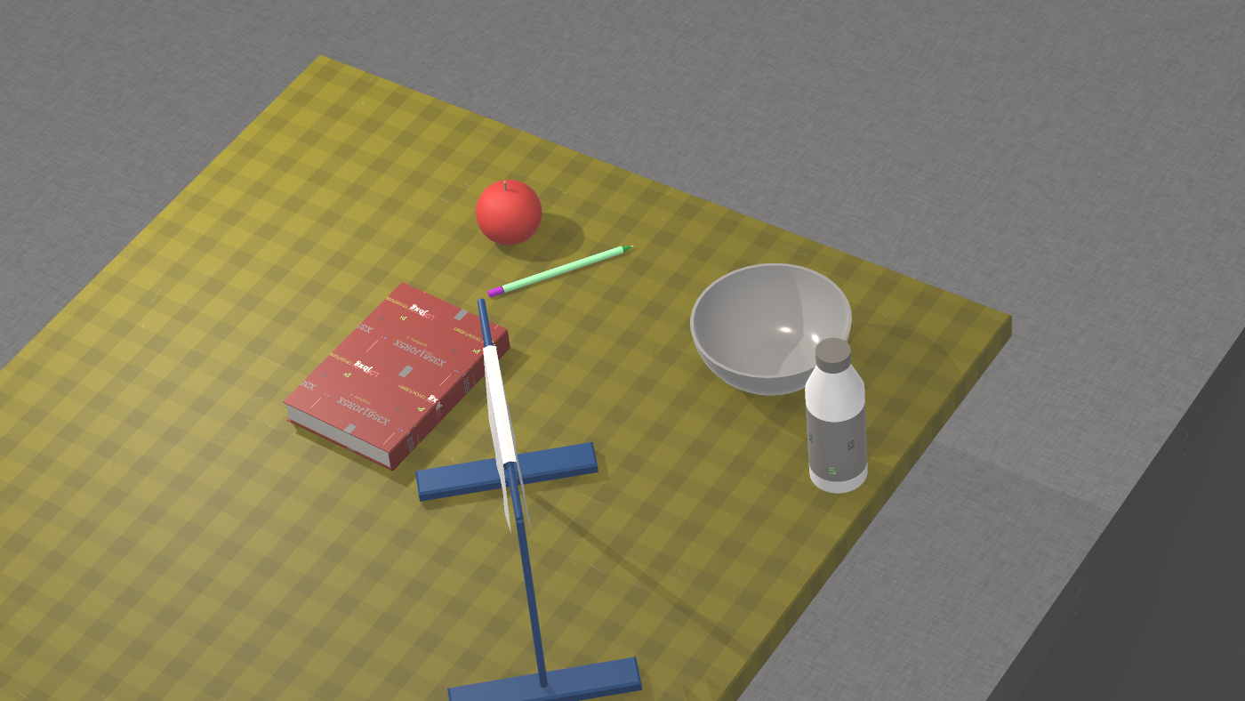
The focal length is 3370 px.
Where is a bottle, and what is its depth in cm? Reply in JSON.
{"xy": [836, 420], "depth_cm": 288.5}
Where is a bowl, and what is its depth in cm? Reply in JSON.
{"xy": [767, 326], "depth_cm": 309.1}
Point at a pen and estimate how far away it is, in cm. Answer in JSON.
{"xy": [558, 270], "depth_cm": 316.6}
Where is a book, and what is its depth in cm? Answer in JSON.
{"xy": [395, 376], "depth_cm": 305.9}
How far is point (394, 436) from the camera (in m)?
3.01
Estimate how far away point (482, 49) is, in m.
4.47
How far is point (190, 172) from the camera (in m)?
4.34
